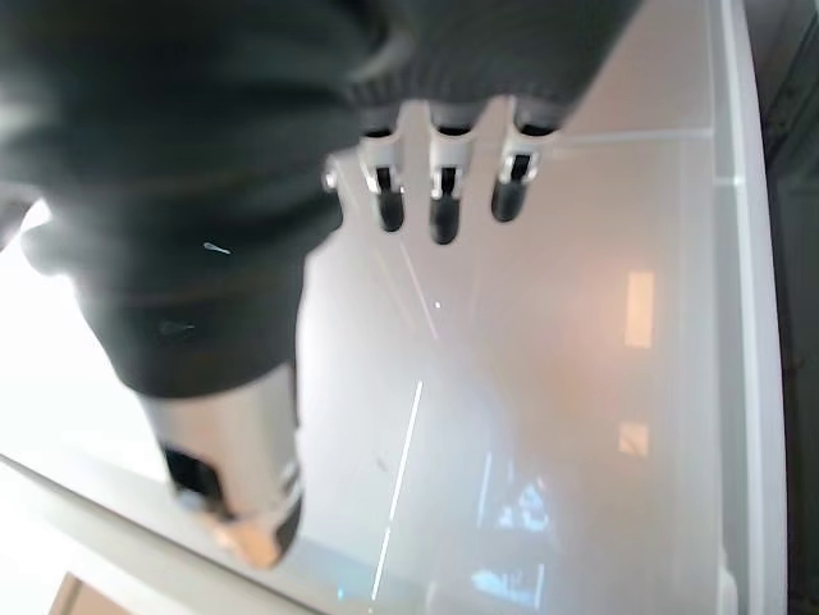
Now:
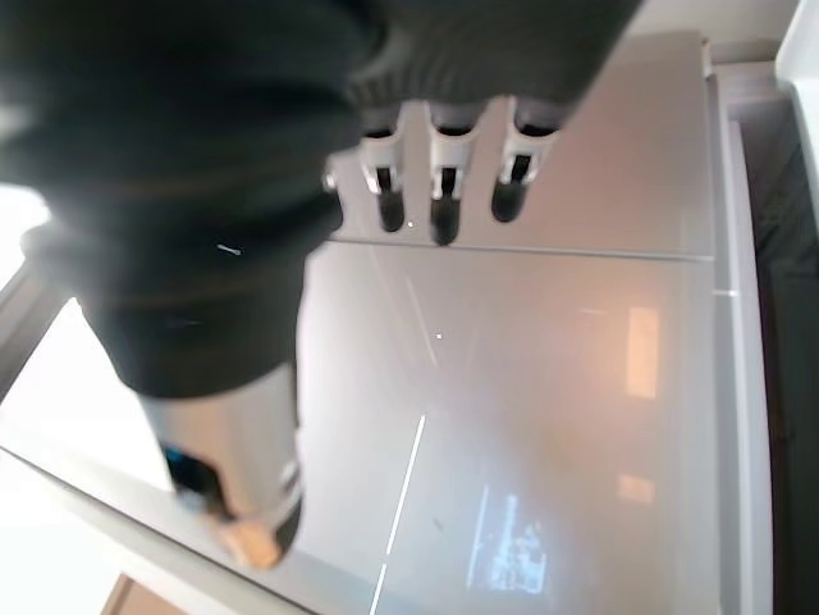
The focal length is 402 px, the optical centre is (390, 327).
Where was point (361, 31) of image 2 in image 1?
on the gripper
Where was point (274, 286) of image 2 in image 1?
on the gripper
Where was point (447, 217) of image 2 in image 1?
on the gripper
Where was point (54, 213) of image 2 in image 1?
on the gripper
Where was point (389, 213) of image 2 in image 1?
on the gripper
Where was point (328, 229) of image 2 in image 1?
on the gripper
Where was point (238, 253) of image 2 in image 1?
on the gripper
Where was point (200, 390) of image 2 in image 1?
on the gripper
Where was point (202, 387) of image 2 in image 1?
on the gripper
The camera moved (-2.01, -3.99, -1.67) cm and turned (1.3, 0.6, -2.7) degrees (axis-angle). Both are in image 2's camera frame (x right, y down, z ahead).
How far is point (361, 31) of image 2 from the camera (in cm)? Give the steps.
In image 1: it moves with the camera, so can't triangulate
Depth by eye ≈ 5.5 cm
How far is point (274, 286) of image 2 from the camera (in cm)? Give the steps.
In image 1: it moves with the camera, so can't triangulate
Depth by eye ≈ 6.6 cm
